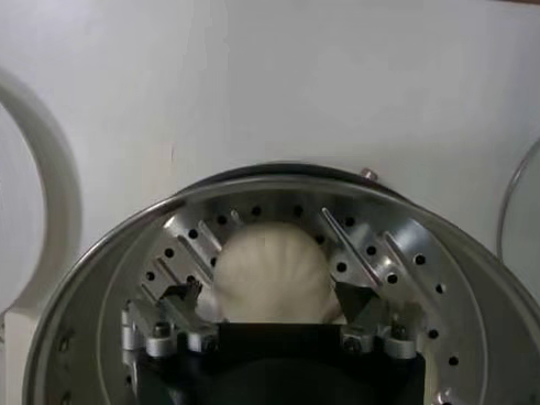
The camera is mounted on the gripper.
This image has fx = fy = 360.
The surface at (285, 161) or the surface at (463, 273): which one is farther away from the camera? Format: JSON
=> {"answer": "surface at (285, 161)"}
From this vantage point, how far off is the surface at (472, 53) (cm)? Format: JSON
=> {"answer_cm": 36.3}
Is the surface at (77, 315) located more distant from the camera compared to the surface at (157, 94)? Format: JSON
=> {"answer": false}
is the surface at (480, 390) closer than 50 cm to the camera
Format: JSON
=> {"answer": true}
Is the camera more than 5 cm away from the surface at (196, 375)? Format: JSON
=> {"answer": true}
